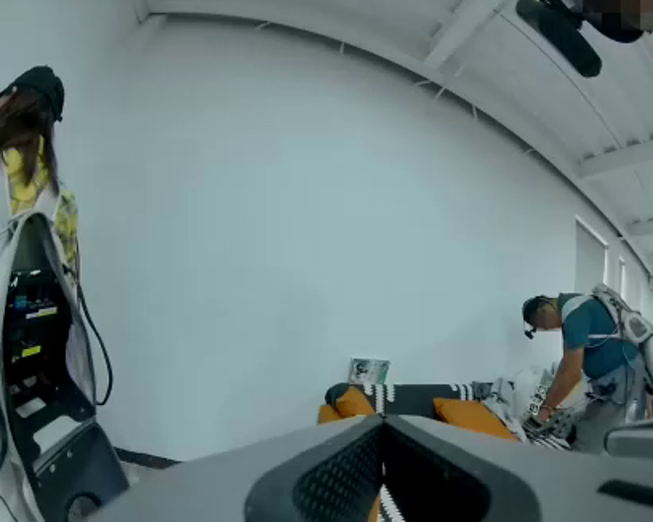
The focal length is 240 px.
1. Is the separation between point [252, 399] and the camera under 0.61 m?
No
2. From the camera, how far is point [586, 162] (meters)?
1.574 m
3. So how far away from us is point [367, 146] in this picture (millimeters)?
1412 mm
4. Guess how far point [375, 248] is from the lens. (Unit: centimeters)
134.0 cm
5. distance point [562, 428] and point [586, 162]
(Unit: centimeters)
260.9 cm
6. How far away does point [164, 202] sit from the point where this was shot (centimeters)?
117.9 cm
